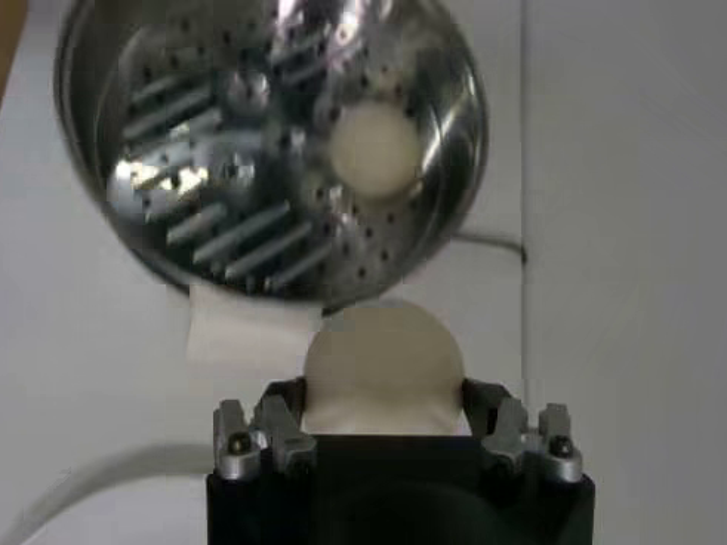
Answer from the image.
- whats closer to the camera the steamer at (268,135) or the spot at (653,37)
= steamer at (268,135)
- So how far away from us is the held bun at (382,366) in this picture? In millimeters, please. Number only.
= 221
- Relative to the camera, is the spot at (185,163) farther off than the spot at (22,388)?
= no
- I'd like to know which is nearer the camera: the spot at (513,258) or the spot at (480,397).
= spot at (480,397)
- Estimate, in the real 3D scene, the distance from the spot at (407,487) to the steamer at (268,135). In millimeters, please. Number only.
= 326
- The spot at (407,487) — depth? In millimeters, please. Number only.
= 136
- Tell me how far into the scene the spot at (104,236) sits, measured from the camera. In millimeters, please. Number only.
= 493
- Please give distance of the spot at (653,37) from the spot at (22,388). In millimeters, please. Number only.
= 953
